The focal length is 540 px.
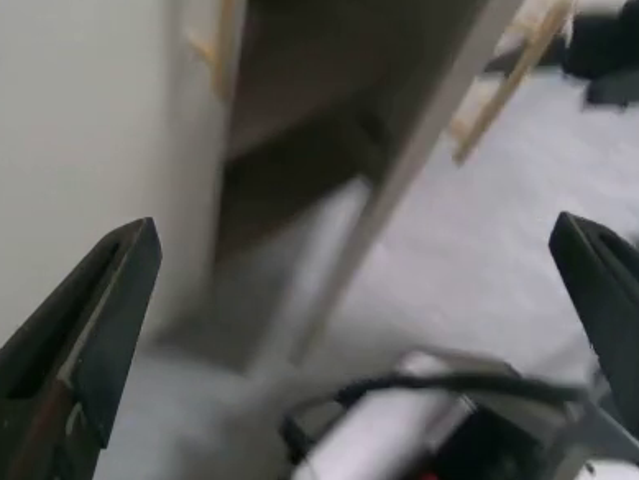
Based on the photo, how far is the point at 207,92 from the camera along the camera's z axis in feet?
1.387

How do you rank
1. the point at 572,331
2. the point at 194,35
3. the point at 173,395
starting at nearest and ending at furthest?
1. the point at 194,35
2. the point at 173,395
3. the point at 572,331

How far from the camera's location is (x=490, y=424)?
706mm

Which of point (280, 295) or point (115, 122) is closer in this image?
point (115, 122)

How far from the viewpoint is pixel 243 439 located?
2.677 feet

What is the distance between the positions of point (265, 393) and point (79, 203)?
0.545 meters

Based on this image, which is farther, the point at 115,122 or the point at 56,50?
the point at 115,122

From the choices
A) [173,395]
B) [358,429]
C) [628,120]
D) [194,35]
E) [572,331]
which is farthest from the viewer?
[628,120]

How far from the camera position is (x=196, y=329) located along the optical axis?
882 mm

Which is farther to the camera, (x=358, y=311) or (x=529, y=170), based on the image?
(x=529, y=170)

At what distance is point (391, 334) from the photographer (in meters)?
0.968

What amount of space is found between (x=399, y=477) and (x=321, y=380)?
10.53 inches

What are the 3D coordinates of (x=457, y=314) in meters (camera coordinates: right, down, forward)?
(0.267, 0.145, 1.023)

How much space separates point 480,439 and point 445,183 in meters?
0.614

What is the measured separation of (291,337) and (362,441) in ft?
0.991

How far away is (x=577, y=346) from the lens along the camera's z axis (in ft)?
3.491

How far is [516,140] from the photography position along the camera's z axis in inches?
50.69

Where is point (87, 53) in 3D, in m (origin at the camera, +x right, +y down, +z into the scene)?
(-0.134, -0.108, 0.308)

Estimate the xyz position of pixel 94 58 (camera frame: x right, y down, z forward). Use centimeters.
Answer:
(-13.2, -10.6, 31.3)

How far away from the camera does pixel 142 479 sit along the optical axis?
0.752 metres

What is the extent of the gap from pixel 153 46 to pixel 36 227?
15.6 cm

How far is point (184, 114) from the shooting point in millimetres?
420

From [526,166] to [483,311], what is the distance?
0.415 meters
